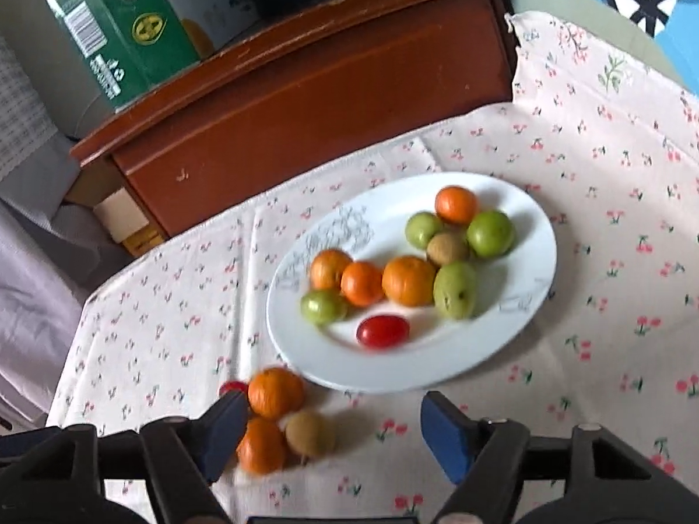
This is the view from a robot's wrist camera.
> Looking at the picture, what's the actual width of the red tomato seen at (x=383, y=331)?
21 millimeters
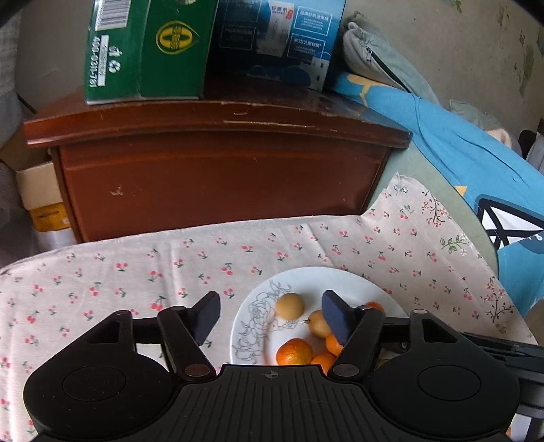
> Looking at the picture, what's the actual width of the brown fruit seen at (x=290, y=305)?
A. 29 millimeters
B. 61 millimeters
A.
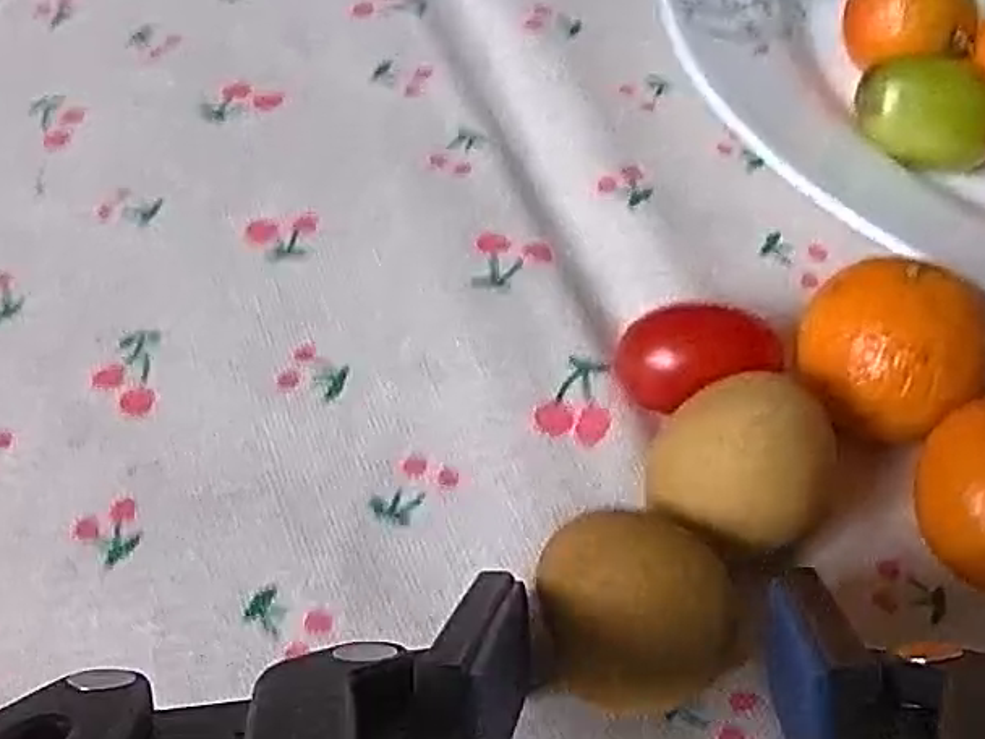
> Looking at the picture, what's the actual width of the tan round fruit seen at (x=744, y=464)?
27 millimeters
